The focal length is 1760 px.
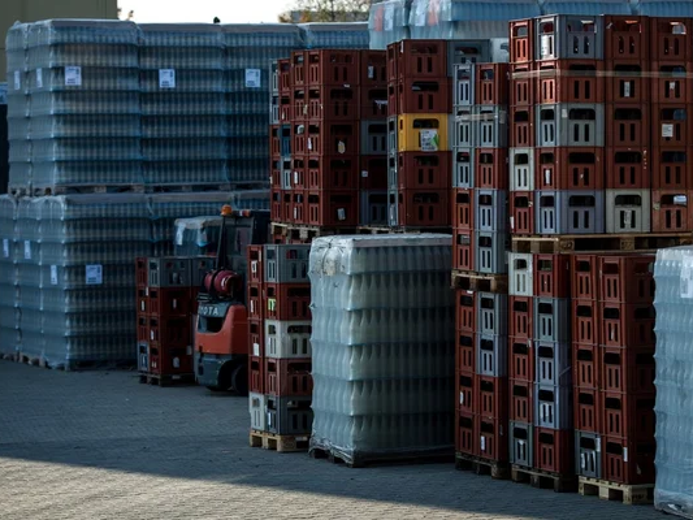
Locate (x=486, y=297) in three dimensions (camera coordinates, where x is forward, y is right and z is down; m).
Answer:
(14.16, 1.13, 0.30)

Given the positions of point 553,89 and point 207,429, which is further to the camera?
point 207,429

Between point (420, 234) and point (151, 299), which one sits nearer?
point (420, 234)

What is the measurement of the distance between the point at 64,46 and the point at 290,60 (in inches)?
250

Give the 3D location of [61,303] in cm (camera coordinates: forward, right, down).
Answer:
(2361, -382, 58)

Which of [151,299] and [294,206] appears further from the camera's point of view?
[151,299]

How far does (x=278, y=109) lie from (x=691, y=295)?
25.1 feet

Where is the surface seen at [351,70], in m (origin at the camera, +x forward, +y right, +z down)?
(17.55, 0.05, -1.88)

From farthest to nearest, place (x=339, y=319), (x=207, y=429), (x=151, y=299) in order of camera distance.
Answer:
1. (x=151, y=299)
2. (x=207, y=429)
3. (x=339, y=319)

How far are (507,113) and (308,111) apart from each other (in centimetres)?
401

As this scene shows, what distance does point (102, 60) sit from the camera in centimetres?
2371

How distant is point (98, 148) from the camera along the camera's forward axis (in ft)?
78.1

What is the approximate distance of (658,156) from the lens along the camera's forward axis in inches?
544

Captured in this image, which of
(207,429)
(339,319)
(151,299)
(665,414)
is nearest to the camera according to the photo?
(665,414)

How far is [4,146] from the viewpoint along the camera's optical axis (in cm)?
2781

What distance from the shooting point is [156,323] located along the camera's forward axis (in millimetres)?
21727

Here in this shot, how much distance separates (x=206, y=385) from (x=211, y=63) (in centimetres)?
555

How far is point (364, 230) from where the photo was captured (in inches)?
681

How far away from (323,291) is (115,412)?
187 inches

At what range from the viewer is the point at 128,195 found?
2377 centimetres

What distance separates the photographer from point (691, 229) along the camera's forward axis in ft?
45.9

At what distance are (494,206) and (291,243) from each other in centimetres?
357

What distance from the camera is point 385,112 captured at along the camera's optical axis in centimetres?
1769
